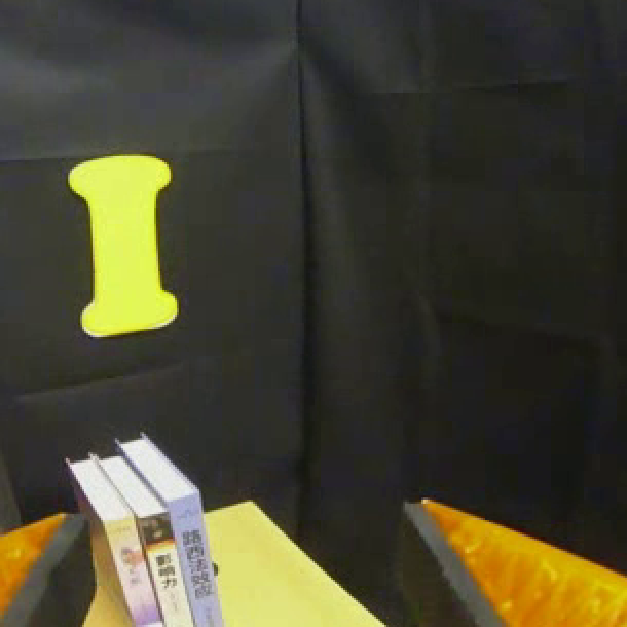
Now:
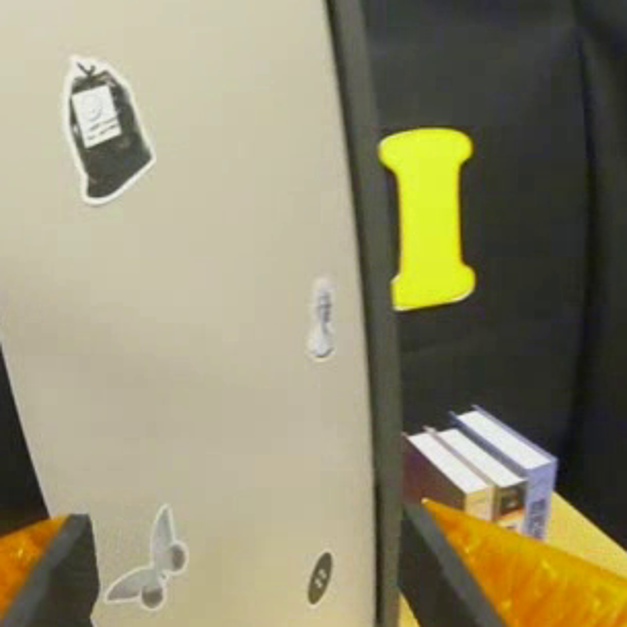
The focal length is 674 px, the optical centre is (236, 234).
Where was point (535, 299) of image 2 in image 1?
[250, 326]
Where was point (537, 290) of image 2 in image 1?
[252, 318]
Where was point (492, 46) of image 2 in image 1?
[198, 71]
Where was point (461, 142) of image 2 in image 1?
[159, 169]
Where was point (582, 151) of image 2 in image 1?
[294, 176]
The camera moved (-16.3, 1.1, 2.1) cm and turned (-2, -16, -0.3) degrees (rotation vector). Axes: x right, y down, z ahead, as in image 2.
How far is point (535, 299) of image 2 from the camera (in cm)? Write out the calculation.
Match in image 1: (250, 326)
Lens distortion: too large to triangulate
Estimated depth ≈ 94.8 cm
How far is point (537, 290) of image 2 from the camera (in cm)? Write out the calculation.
Match in image 1: (252, 318)
Lens distortion: too large to triangulate
Estimated depth ≈ 94.6 cm
